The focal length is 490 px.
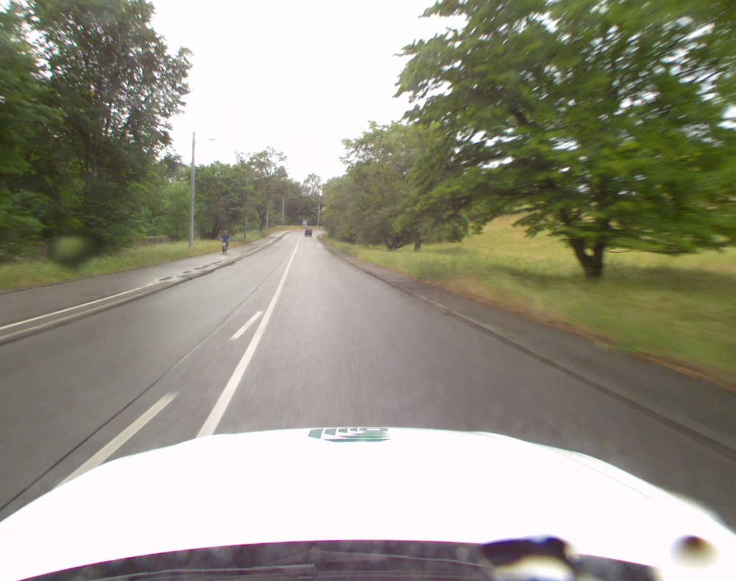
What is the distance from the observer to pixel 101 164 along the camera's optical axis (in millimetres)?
25587

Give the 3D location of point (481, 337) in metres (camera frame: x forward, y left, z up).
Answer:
(8.03, -1.78, -0.71)

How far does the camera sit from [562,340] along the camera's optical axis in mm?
7475

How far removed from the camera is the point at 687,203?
1351 centimetres

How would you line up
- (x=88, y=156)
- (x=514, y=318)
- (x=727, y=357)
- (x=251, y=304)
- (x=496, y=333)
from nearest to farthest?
(x=727, y=357) → (x=496, y=333) → (x=514, y=318) → (x=251, y=304) → (x=88, y=156)

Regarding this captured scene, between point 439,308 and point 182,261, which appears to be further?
point 182,261

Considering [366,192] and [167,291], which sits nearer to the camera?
[167,291]

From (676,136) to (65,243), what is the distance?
87.2ft

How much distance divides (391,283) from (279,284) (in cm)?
391

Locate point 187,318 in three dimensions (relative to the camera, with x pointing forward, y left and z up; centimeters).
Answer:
(990, 369, -54)

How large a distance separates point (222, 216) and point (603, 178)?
50.9 m

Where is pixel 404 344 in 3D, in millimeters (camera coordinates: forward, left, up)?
(7461, -518, -773)

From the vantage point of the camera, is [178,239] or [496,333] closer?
[496,333]

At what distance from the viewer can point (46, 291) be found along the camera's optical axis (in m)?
12.8

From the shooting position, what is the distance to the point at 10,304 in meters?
10.5

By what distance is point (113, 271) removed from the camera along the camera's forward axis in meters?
18.6

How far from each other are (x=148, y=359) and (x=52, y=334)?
3080 millimetres

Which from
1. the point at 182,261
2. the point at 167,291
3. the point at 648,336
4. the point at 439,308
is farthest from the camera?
the point at 182,261

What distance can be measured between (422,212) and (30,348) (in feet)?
38.9

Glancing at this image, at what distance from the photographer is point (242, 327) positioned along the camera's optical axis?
8.79 m

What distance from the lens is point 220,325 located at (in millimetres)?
8974

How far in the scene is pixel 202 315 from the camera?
10.3 metres

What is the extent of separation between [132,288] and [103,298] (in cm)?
247
